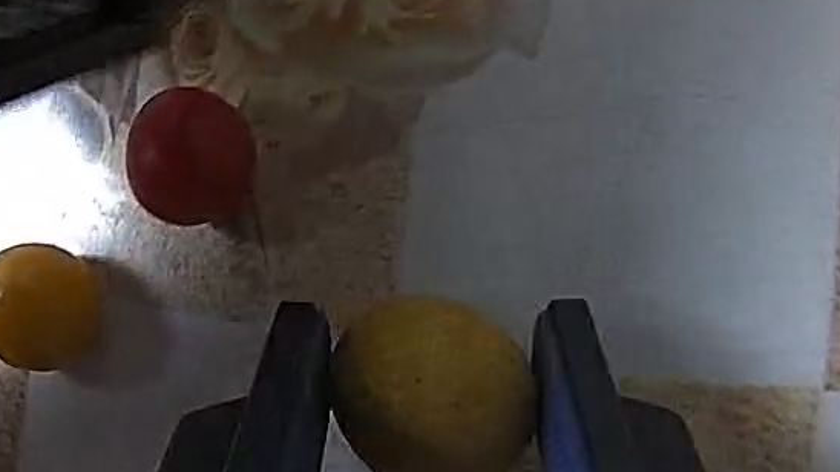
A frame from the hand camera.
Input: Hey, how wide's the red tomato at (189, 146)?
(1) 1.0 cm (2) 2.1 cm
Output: 2
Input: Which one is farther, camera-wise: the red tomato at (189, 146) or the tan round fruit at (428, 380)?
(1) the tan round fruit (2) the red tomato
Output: 2
